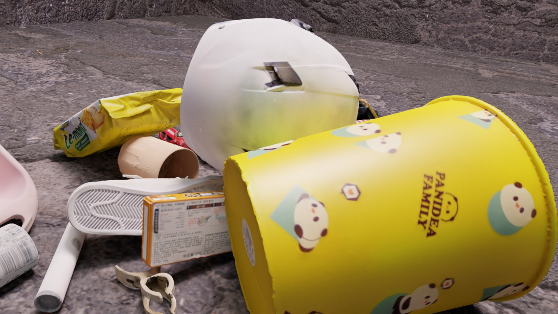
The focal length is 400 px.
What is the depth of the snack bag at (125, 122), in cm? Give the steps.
Opposite edges: (53, 139), (180, 100)
Physical size ~ 23.5 cm
Apparent size = sqrt((180 - 53)**2 + (139 - 100)**2) = 133 px
Distance = focal length * physical size / apparent size = 400 * 23.5 / 133 = 70.7 cm
